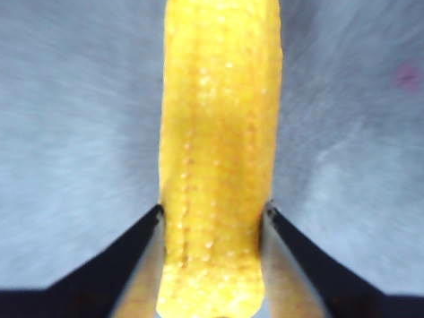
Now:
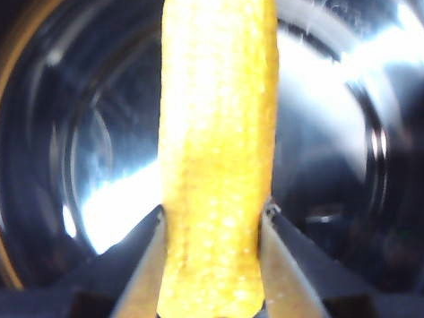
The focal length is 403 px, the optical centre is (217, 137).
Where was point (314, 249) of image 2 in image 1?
on the gripper
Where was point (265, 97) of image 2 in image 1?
moved
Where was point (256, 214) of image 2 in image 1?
moved
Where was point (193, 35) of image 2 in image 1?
moved
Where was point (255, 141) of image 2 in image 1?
moved
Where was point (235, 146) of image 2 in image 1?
moved
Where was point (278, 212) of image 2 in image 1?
on the gripper
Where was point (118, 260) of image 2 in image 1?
on the gripper
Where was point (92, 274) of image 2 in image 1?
on the gripper
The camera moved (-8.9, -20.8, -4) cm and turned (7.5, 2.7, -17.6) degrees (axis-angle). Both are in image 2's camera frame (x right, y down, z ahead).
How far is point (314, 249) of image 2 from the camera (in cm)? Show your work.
In image 1: it moves with the camera, so can't triangulate
Estimated depth: about 10.1 cm
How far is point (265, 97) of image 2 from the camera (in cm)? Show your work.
In image 1: it moved, so can't triangulate
Estimated depth: about 11.4 cm
